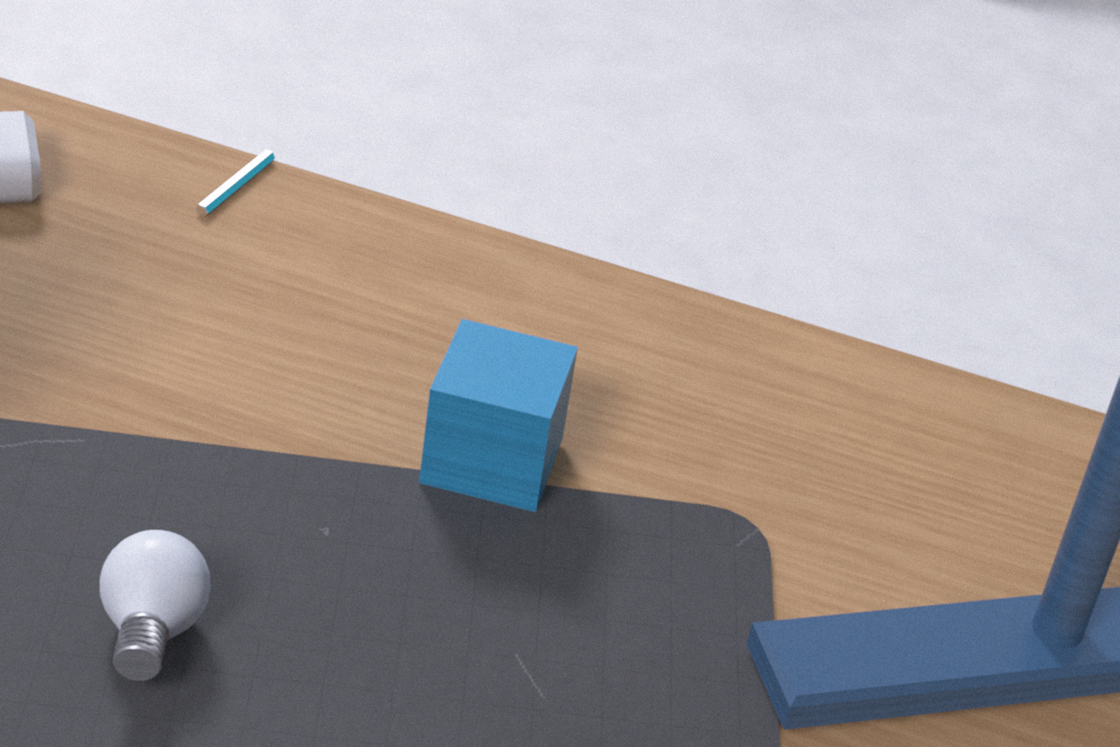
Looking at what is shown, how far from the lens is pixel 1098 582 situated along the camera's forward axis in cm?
58.4

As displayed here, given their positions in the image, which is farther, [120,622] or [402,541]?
[402,541]

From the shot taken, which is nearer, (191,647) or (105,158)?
(191,647)

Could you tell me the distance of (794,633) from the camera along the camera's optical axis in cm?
58.8

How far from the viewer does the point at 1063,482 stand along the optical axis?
67.3cm

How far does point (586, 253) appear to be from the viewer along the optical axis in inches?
72.52

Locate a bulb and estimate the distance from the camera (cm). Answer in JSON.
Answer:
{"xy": [151, 596], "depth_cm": 55.6}

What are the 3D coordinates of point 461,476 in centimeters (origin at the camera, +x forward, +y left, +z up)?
(62.9, 2.7, -2.8)

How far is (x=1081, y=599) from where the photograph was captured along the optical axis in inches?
23.07

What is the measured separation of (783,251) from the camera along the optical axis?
6.166ft

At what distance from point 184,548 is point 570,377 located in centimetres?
12.5

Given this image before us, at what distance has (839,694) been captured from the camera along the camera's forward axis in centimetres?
57.4

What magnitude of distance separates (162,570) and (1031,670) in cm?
22.1

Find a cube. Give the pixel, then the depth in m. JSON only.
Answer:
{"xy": [497, 415], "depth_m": 0.613}

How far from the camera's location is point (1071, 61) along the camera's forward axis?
219.2cm

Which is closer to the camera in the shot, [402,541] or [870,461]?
[402,541]

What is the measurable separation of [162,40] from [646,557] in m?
1.480

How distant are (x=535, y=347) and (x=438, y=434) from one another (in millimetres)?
37

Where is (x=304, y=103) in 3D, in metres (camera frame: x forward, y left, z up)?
(1.962, 0.218, 0.230)
